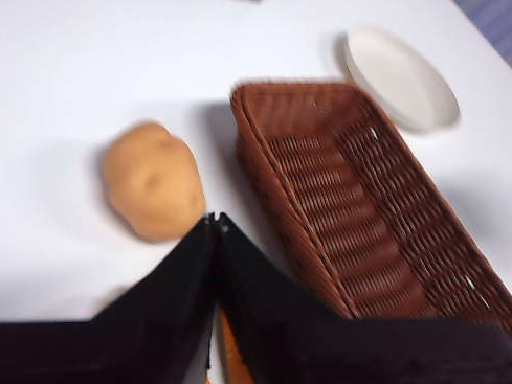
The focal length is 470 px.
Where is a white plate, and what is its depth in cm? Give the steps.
Location: (400, 76)
Opposite edges: (347, 30), (447, 128)
Apparent span = √((447 − 347)² + (128 − 30)²) = 140 px
Physical span ≈ 19.5 cm
Distance = focal length × physical span ÷ apparent span = 470 × 19.5 ÷ 140 = 65.5 cm
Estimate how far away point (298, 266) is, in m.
0.369
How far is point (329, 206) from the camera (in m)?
0.446
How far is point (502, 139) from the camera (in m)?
0.770
